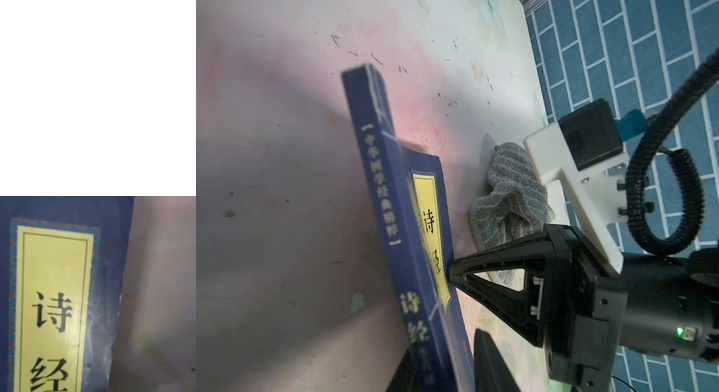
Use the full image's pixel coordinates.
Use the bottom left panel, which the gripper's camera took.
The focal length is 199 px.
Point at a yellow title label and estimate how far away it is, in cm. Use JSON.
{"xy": [50, 331], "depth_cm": 7.8}
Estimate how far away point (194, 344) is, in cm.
8.4
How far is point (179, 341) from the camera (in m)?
0.086
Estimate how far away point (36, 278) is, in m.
0.075
